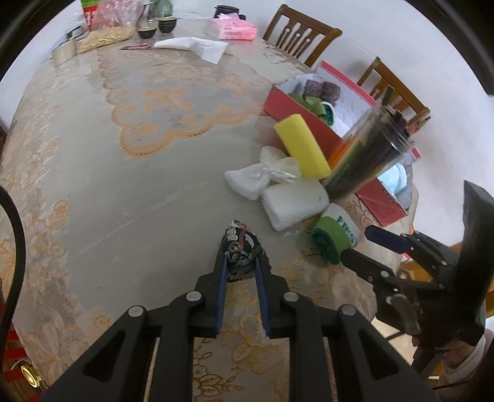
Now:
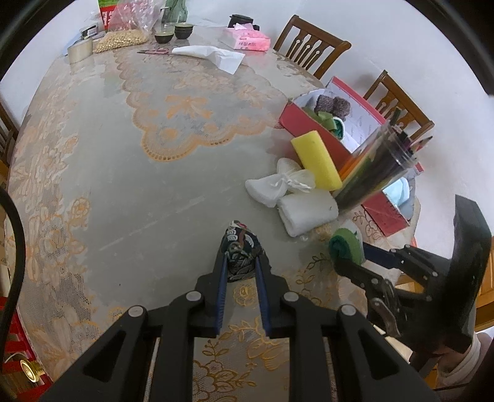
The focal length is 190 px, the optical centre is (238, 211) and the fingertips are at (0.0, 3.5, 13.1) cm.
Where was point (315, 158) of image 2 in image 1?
[299, 143]
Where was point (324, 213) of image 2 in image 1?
[313, 204]
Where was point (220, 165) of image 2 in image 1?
[198, 158]
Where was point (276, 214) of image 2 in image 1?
[259, 207]
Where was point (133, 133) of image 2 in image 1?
[111, 130]
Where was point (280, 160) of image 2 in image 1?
[262, 148]
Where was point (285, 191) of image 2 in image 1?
[267, 181]
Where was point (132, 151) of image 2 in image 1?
[109, 149]
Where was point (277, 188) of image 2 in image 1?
[259, 178]
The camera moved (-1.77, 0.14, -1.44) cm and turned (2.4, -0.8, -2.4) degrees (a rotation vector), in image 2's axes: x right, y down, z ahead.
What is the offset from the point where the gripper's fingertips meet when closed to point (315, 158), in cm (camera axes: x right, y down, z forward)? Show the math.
Match in image 1: (299, 143)
Lens distortion: too large to triangulate
Depth by eye: about 17.6 cm
Right of the camera: about 7.8 cm
Down from the camera: about -5.4 cm
Offset = (right, down, depth) - fingertips = (7.8, -5.4, 17.6) - (0.0, 3.5, 13.1) = (7.8, -8.9, 4.5) cm
If I closed now, would that point be between the fingertips? no
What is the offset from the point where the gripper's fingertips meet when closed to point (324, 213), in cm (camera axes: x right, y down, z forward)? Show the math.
Match in image 1: (313, 204)
Lens distortion: small
With the camera's turn undone = (313, 204) rotated by (-2.4, 0.8, 2.4) degrees = (316, 215)
Disparity in x = 316 - 324 = -8 px, too small to triangulate
Depth by eye: about 20.6 cm
Right of the camera: about 10.1 cm
Down from the camera: about 0.3 cm
Offset = (right, down, depth) - fingertips = (10.1, 0.3, 20.6) - (0.0, 3.5, 13.1) = (10.1, -3.2, 7.5) cm
If I closed now, would that point be between the fingertips? no
